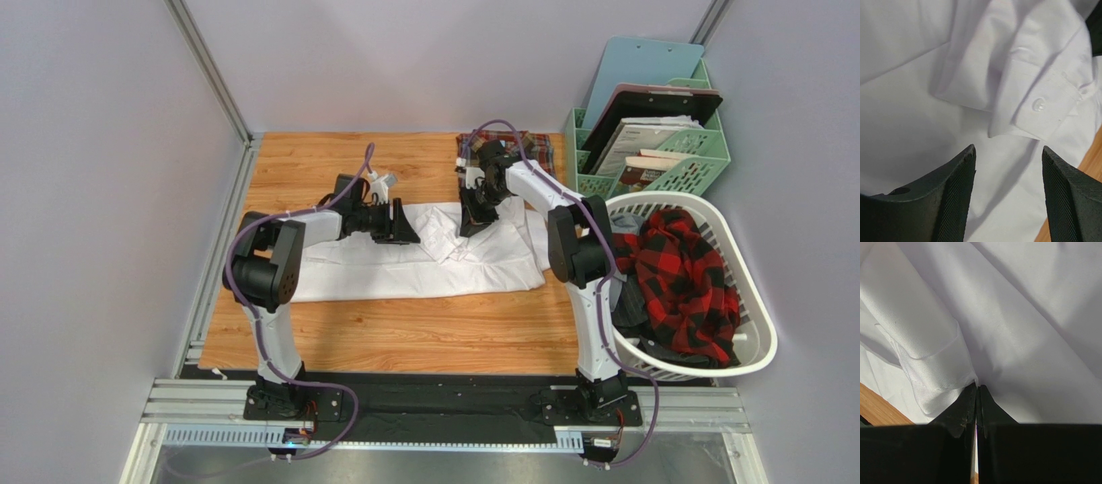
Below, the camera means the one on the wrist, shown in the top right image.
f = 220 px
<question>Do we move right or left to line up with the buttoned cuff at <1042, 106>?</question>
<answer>right</answer>
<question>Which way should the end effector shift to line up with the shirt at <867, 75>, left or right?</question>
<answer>left</answer>
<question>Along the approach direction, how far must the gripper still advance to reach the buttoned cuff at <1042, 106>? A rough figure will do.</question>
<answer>3 centimetres</answer>
